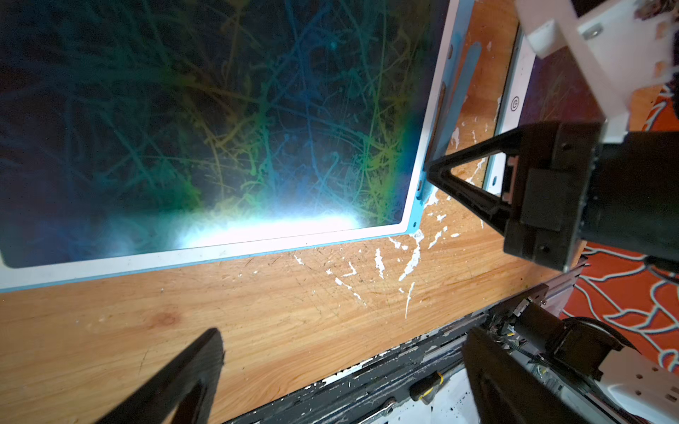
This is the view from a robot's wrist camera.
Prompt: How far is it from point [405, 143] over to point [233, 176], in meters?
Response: 0.129

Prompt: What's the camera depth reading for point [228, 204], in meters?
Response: 0.143

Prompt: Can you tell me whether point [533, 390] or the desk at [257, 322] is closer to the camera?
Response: point [533, 390]

